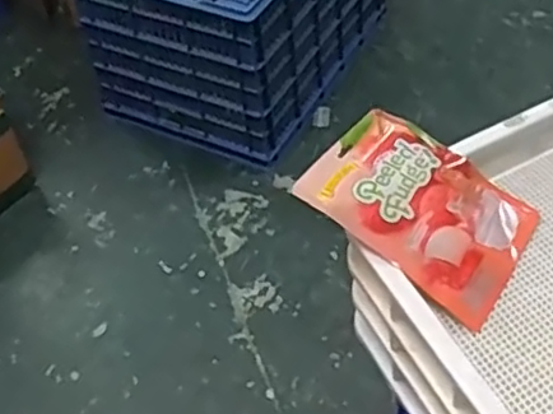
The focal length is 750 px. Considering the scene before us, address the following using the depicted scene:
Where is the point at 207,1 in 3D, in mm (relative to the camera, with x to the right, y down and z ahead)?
(-133, -393, 1419)

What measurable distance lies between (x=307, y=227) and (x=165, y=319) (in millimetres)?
348

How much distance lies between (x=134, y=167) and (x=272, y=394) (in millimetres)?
640

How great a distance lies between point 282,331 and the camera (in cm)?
142.8

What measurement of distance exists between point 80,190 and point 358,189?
3.614 feet

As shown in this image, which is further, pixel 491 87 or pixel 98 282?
pixel 491 87

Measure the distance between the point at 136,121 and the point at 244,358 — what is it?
26.39 inches

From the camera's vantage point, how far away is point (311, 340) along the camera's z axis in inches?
55.41

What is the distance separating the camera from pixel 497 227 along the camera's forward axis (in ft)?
2.416

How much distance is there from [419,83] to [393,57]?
0.364 ft

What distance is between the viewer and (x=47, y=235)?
160.6cm

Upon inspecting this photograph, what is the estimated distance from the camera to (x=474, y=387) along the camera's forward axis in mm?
627

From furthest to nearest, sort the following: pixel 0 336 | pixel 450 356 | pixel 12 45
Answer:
1. pixel 12 45
2. pixel 0 336
3. pixel 450 356

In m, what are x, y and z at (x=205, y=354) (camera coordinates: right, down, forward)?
(-0.129, 0.271, 1.404)

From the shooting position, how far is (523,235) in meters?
0.740

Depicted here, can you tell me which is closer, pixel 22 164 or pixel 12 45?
pixel 22 164

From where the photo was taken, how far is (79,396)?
1370 millimetres

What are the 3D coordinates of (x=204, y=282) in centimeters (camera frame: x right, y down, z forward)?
(-14.2, 14.9, 150.6)

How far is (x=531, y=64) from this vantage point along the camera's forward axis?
1.838 meters

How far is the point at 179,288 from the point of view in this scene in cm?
149.9

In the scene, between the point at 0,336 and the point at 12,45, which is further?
the point at 12,45

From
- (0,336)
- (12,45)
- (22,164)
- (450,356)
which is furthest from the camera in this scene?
(12,45)

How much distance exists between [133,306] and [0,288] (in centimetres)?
27.3
